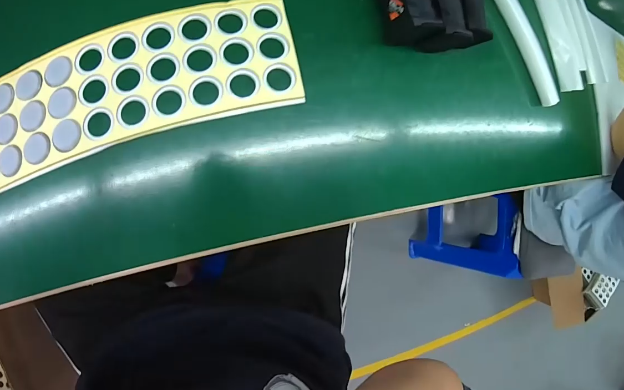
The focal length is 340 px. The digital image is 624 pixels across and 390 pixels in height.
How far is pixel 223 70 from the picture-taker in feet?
0.876

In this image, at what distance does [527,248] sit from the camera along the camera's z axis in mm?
724

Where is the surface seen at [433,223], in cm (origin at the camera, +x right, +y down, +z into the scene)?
(39.3, 8.3, 105.6)

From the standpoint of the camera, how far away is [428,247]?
1.092 metres

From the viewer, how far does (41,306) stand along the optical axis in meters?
0.407

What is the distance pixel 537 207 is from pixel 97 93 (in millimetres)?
788

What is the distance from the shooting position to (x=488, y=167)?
1.179ft

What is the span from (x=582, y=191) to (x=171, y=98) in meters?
0.695

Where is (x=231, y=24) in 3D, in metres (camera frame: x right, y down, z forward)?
(-0.068, -0.153, 0.267)

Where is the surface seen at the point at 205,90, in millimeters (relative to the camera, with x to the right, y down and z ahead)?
(-87, -90, 266)

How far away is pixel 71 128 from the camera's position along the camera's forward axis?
22.8 cm

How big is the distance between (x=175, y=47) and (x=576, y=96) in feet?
1.870

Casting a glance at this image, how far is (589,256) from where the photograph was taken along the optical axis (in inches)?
21.14

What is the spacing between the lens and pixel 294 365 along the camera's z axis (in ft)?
1.192

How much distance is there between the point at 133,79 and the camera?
247 mm
